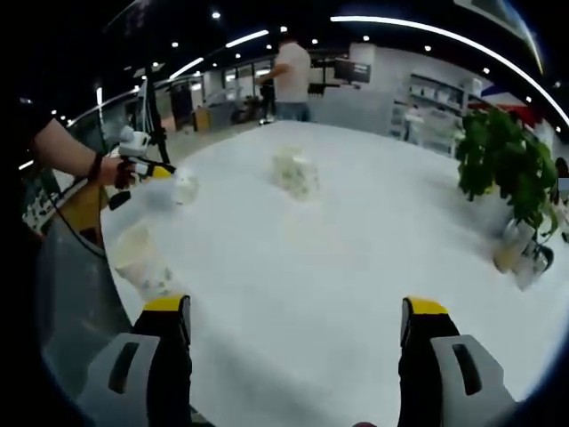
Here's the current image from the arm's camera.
### How distant is pixel [336, 176] from pixel [400, 240]?
[a] 6.6 cm
[b] 12.9 cm
[c] 3.4 cm
[d] 25.3 cm
d

### Which is closer to the camera if you compare pixel [259, 250] and pixel [199, 121]?
[a] pixel [259, 250]
[b] pixel [199, 121]
a

### what is distance of pixel [368, 322] to the camera
[a] 39.9 cm
[b] 18.9 cm
[c] 27.5 cm
b

### what depth is pixel [336, 176] at
[a] 89.8 cm
[b] 26.0 cm
[c] 166.9 cm
[d] 48.3 cm
d

### Is pixel [279, 289] out past 40 cm from the camera?
[a] Yes
[b] No
b

### Say whether pixel [400, 240] is located less than 17 cm from the camera that shot this.
[a] No
[b] Yes
a

### Given 20 cm, is pixel [269, 175] nearer the camera than that?
[a] Yes
[b] No
b

### Find the real distance, not the image one, between pixel [269, 175] and pixel [279, 289].
[a] 16.6 cm
[b] 66.9 cm
[c] 8.3 cm
[d] 33.3 cm
d

